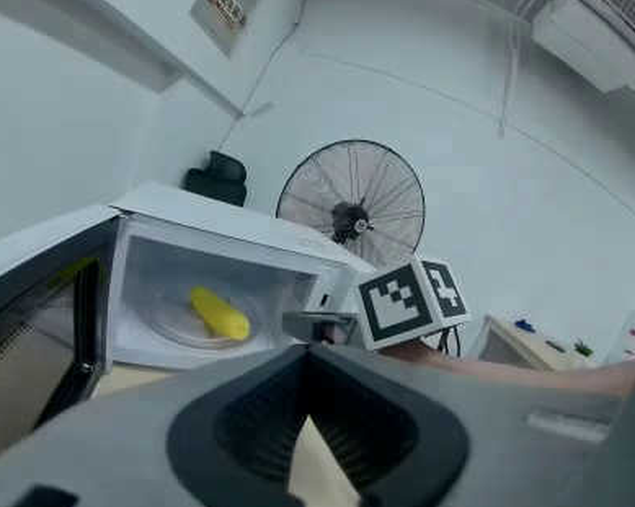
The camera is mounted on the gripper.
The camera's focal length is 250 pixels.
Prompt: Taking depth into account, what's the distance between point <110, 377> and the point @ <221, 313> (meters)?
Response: Best guess: 0.20 metres.

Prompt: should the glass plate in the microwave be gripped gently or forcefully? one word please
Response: gently

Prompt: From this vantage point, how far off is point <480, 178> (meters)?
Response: Depth: 1.50 metres.

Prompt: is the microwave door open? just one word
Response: yes

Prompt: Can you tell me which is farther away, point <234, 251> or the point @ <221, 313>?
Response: The point @ <221, 313> is further.

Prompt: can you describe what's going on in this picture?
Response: a gripper is in the foreground, facing an open white microwave with a yellow object on the glass plate inside. someone's arm reaches in from the right, next to a cube with black and white square markers on it. behind that there's a big round fan against a pale wall, plus a desk with a few small things on it off to the right.

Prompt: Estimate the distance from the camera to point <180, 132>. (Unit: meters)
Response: About 1.12 metres.

